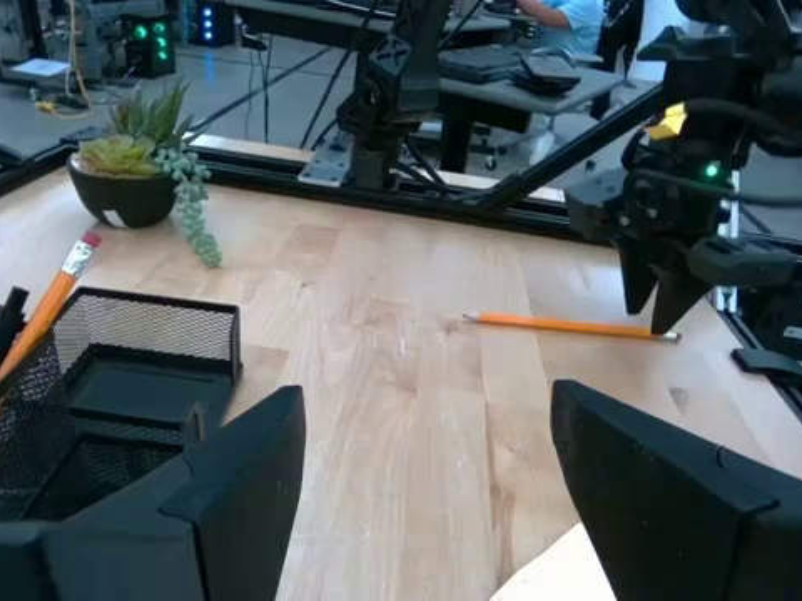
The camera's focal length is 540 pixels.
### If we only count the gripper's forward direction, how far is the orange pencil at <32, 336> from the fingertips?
Around 4.0 in to go.

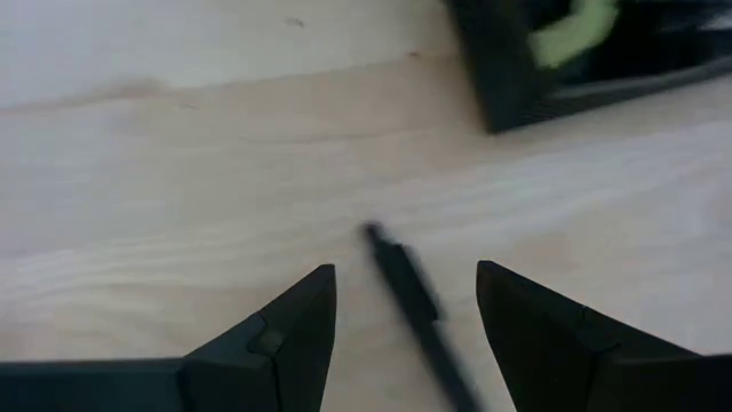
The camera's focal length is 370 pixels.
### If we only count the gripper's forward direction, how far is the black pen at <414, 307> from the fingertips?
Around 0.4 in to go.

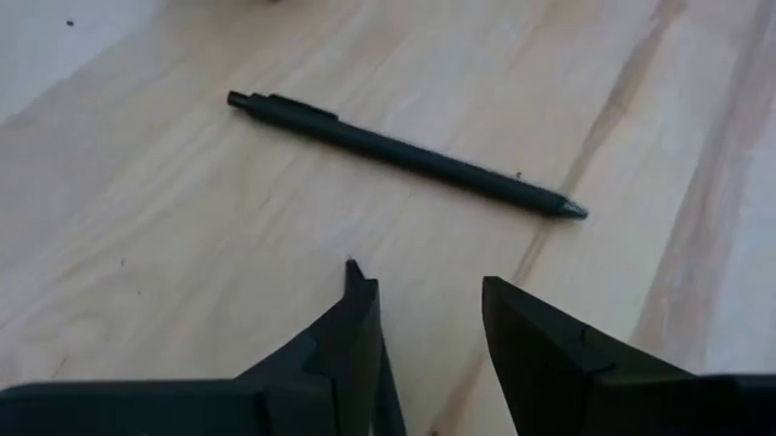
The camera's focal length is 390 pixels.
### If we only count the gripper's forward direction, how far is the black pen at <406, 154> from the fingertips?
Around 2.1 in to go.

